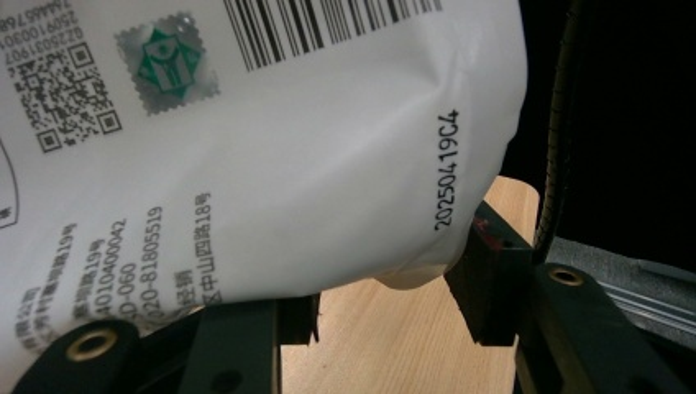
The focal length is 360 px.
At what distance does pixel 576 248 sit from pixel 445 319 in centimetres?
109.6

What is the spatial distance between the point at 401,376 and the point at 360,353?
0.026 m

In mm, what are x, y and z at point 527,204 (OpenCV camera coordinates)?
(166, 6, 329)

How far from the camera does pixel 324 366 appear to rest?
0.649 feet

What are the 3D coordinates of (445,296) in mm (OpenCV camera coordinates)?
(66, 67, 241)

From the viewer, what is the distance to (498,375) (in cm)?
19.6

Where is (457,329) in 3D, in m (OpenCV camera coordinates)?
(0.067, 0.082, 0.220)

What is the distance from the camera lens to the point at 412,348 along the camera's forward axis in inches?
8.20

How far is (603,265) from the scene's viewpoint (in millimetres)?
1056

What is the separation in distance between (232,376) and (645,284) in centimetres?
130.1

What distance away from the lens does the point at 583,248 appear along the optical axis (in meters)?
1.105

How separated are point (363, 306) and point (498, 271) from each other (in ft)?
0.571

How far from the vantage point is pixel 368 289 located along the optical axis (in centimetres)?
24.5

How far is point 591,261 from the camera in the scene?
1.062 meters

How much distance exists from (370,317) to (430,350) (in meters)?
0.041

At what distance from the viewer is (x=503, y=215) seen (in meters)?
0.314

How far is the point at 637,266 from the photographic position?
1.053 metres
